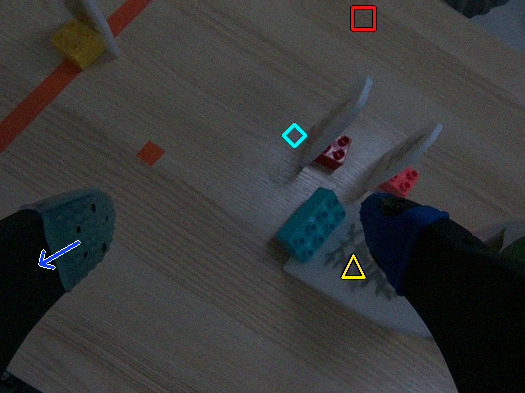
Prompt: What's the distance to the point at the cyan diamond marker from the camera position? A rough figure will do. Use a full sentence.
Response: The point at the cyan diamond marker is at a depth of 35 cm.

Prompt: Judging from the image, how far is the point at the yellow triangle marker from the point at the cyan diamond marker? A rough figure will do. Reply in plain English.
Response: Straight-line distance, the point at the yellow triangle marker to the point at the cyan diamond marker: 15 cm.

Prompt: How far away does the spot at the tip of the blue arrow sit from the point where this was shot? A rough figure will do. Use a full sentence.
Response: The spot at the tip of the blue arrow is at a depth of 8 cm.

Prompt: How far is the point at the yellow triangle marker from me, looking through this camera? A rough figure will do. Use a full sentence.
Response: The range from the camera to the point at the yellow triangle marker is 26 cm.

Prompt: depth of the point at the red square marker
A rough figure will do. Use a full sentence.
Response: The point at the red square marker appears at a camera distance of 40 cm.

